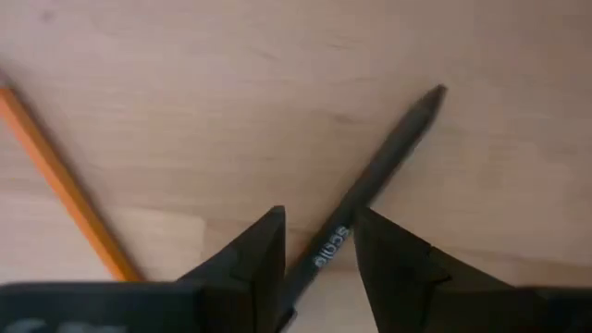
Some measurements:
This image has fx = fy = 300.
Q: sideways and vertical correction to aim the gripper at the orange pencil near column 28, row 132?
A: About 4.4 inches to the left and 1.1 inches up.
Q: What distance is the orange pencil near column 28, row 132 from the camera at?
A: Looks like 4.5 inches.
